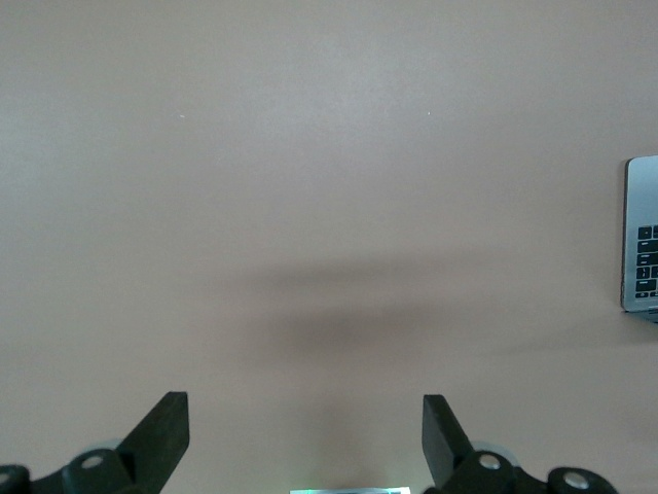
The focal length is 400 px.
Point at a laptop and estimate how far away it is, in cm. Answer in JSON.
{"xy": [641, 205], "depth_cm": 51.9}
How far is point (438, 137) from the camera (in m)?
0.520
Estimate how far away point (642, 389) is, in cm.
57.4
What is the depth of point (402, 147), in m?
0.525
